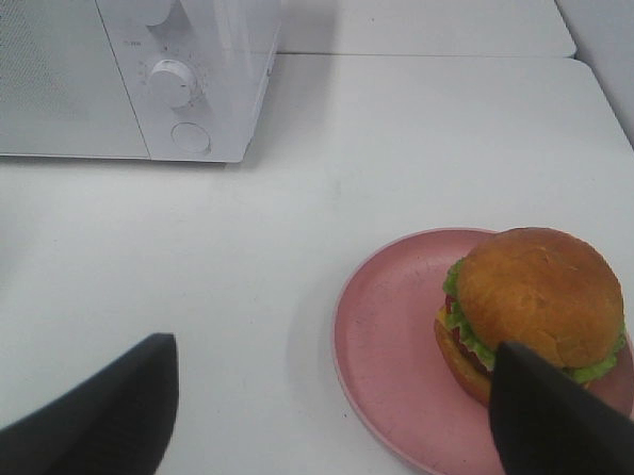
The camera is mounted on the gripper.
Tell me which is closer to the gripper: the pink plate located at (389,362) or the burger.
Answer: The burger.
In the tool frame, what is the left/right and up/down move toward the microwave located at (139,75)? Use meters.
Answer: 0.17 metres to the left, then 0.04 metres up.
